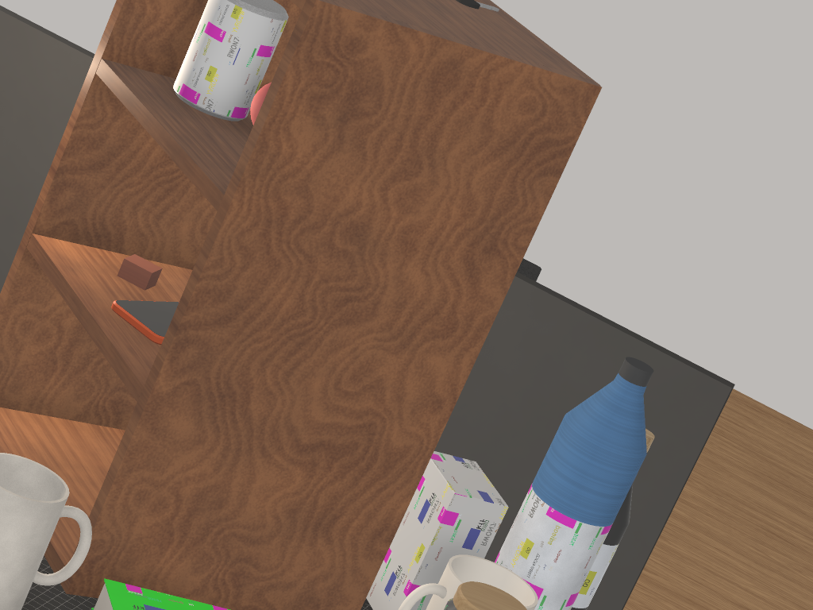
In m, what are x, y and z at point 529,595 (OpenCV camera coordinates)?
(0.114, 0.270, 2.309)

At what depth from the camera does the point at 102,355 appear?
2.46 meters

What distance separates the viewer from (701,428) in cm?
272.4

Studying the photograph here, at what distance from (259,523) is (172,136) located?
1.162 ft

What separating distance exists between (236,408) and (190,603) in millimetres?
178

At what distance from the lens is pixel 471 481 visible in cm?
235.6

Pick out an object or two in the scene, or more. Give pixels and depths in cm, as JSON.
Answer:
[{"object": "can", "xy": [229, 56], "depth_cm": 226.0}, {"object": "block", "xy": [140, 272], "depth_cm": 234.2}]

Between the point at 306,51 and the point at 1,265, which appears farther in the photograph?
the point at 1,265

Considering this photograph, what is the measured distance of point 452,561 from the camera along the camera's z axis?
229.2cm

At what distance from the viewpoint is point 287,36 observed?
7.819ft

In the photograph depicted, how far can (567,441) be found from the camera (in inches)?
93.95

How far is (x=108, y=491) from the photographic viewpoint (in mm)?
2133

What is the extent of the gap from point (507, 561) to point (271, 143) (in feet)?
1.91

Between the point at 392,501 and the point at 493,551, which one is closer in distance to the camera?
the point at 392,501

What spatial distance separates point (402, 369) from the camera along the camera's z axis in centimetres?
221.0

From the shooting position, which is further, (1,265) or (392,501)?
(1,265)

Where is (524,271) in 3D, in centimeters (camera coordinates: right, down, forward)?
(23.3, -6.7, 490.2)

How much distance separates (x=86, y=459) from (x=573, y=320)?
0.62 meters
